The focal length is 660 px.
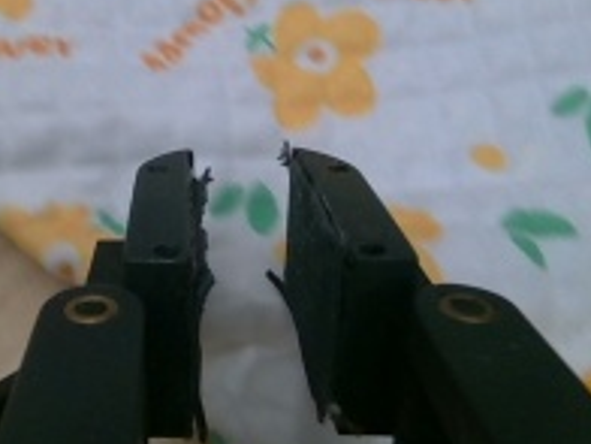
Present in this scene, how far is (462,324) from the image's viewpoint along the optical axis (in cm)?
7.3

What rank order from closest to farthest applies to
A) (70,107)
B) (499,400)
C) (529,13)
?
(499,400), (70,107), (529,13)

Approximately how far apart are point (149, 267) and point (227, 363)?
2.7 cm

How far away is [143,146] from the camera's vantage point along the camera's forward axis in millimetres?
125

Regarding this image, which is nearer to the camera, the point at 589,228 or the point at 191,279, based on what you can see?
the point at 191,279

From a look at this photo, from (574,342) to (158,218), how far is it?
70 millimetres

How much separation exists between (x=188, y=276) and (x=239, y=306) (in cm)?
2.4

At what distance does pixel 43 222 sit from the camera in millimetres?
120

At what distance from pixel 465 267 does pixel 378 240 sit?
1.49 inches

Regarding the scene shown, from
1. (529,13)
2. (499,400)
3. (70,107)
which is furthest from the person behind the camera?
(529,13)

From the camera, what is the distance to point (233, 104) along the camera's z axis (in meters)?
0.134

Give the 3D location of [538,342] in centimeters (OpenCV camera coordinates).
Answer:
(2.3, 1.2, 7.1)

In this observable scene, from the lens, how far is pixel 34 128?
12.4 centimetres

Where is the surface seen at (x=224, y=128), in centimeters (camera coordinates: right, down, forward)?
(-1.5, -1.9, 13.1)

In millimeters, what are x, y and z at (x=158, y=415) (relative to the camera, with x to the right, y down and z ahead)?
(-17, 24, 81)

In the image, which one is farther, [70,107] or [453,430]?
[70,107]

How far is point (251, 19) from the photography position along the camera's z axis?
14.1 centimetres

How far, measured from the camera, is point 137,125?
0.419 feet

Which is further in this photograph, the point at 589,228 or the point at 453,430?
the point at 589,228

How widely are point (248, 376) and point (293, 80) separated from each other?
0.219 feet

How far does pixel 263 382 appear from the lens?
9.6 centimetres

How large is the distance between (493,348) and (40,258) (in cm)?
8.5

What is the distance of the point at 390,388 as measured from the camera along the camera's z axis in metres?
0.084
